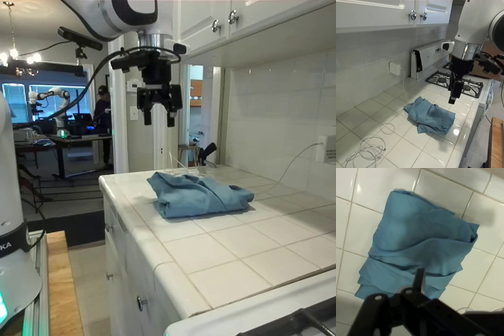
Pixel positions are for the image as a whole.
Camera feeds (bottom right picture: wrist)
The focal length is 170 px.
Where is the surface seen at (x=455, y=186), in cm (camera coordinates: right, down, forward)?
(7.2, -13.2, 34.0)

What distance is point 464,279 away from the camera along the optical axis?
0.422 m

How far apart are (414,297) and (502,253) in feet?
1.118

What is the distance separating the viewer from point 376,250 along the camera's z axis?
35.1 centimetres

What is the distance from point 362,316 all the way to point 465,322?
5.4cm

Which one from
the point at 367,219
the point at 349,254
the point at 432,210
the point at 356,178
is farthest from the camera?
the point at 349,254

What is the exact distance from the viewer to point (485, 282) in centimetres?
42.0

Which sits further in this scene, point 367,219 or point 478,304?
point 478,304

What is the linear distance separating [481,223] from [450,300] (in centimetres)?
21.6

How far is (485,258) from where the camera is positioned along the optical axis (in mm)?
394

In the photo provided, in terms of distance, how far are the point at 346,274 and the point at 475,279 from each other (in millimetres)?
320

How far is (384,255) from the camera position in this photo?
34.2 cm

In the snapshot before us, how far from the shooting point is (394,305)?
112mm

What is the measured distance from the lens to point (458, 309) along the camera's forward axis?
1.510ft

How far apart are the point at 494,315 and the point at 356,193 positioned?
14.10 inches

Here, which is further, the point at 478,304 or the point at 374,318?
the point at 478,304

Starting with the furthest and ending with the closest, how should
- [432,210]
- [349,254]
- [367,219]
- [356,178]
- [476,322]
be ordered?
[349,254], [367,219], [356,178], [432,210], [476,322]

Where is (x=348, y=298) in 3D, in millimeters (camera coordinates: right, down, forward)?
(-185, 121, 472)

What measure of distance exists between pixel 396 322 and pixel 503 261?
0.353 metres

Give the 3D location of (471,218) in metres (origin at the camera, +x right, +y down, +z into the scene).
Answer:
(0.112, -0.074, 0.361)

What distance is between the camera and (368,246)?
1.344 feet

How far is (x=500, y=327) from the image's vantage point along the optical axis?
0.081 metres

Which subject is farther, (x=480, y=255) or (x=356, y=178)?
(x=480, y=255)
